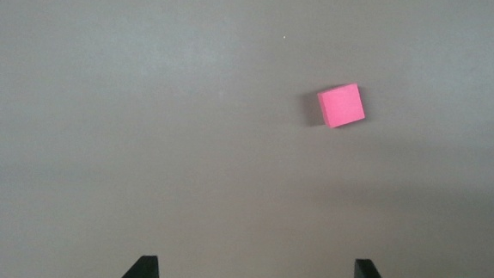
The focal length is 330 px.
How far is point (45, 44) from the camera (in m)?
0.59
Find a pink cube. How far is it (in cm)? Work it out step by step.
Location: (340, 102)
Endpoints: (322, 110), (360, 100)
Span in pixels = √((360 − 322)² + (110 − 100)²) = 39 px
Actual span ≈ 6.3 cm
Depth = focal length × actual span / span in pixels = 330 × 6.3 / 39 = 53.3 cm
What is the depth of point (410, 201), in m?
0.64
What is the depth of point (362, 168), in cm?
62.5
